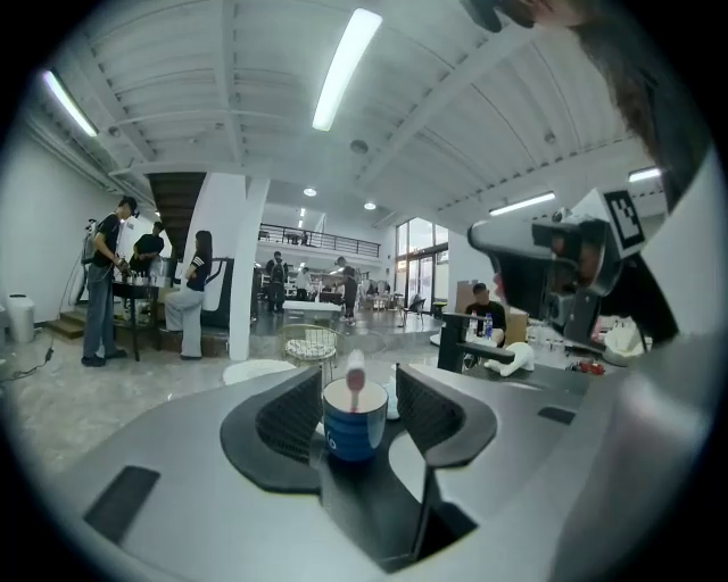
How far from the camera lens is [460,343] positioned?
0.313 meters

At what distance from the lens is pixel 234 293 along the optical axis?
1840mm

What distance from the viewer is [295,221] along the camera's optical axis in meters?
6.662

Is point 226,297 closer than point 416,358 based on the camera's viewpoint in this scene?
Yes

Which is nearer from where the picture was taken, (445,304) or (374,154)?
(374,154)

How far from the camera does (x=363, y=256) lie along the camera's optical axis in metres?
6.796

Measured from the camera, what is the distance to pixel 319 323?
214.7 cm

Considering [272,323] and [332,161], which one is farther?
[272,323]

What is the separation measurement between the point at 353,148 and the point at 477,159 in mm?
1703

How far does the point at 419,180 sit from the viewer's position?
2461mm

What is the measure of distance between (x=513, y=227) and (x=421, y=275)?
6.876 metres

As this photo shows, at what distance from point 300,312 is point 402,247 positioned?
5878 millimetres

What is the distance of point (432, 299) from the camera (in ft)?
19.752

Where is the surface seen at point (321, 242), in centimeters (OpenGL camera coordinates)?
(-163.6, 174.5, -671.4)

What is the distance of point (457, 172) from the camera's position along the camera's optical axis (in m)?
2.100

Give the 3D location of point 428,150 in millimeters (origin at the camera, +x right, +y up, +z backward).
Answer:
(864, 1759, -1800)

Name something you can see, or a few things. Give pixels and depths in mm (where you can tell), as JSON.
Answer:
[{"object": "pink-and-white toothbrush", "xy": [356, 380]}, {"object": "cup", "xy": [356, 423], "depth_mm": 147}]

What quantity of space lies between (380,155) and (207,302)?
3.121 m
